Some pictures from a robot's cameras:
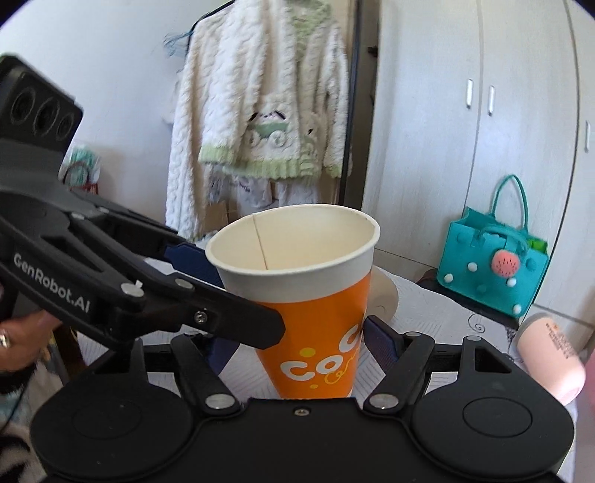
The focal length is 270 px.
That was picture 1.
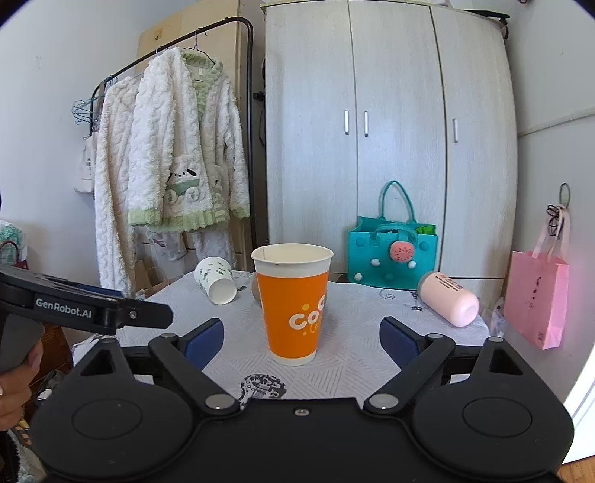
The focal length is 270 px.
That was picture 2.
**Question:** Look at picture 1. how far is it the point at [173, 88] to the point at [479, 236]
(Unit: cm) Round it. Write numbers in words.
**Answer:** one hundred forty-seven centimetres

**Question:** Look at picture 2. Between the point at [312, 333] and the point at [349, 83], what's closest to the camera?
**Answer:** the point at [312, 333]

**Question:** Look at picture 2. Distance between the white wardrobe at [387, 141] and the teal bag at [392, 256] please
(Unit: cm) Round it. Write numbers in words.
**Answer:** forty-five centimetres

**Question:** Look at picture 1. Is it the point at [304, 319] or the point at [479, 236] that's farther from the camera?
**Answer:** the point at [479, 236]

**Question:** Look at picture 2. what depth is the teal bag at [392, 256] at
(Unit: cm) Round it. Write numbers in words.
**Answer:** eighty-four centimetres

